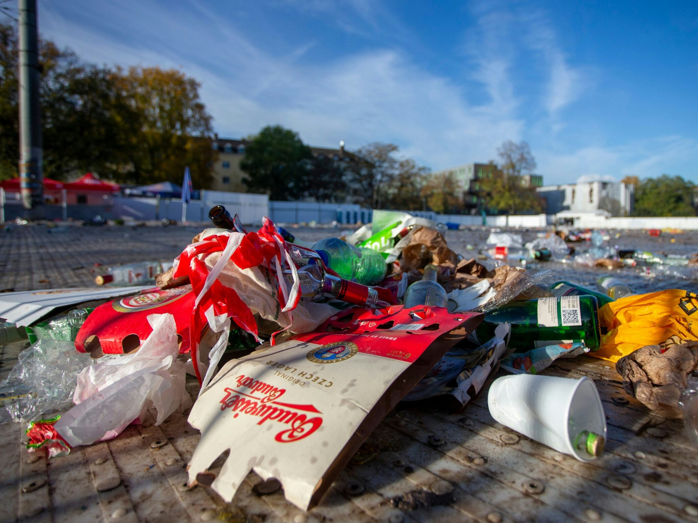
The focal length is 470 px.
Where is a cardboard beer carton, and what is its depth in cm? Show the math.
Location: (318, 396)
Edge pixels: (188, 477), (479, 313)
Apparent span = √((479 - 188)² + (477 - 313)²) = 334 px
Actual span ≈ 27.9 cm
Distance from the camera = focal length · actual span / apparent span = 470 · 27.9 / 334 = 39.3 cm
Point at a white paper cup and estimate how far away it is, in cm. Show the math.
Location: (549, 409)
Edge pixels: (488, 393), (605, 425)
Apparent span = √((605 - 488)² + (425 - 393)²) = 121 px
Actual span ≈ 9.9 cm
Distance from the camera = focal length · actual span / apparent span = 470 · 9.9 / 121 = 38.5 cm
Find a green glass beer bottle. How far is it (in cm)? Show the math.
Location: (546, 322)
Edge pixels: (476, 328), (598, 319)
Apparent span = √((598 - 476)² + (328 - 319)²) = 122 px
Actual span ≈ 15.2 cm
Distance from the camera = focal length · actual span / apparent span = 470 · 15.2 / 122 = 58.6 cm
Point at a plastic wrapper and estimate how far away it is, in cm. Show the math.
Location: (127, 388)
Edge pixels: (62, 438), (177, 348)
Apparent span = √((177 - 62)² + (438 - 348)²) = 146 px
Actual span ≈ 13.6 cm
Distance from the camera = focal length · actual span / apparent span = 470 · 13.6 / 146 = 43.8 cm
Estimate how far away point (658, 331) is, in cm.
54.3
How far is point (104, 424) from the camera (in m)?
0.407
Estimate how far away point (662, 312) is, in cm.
55.3
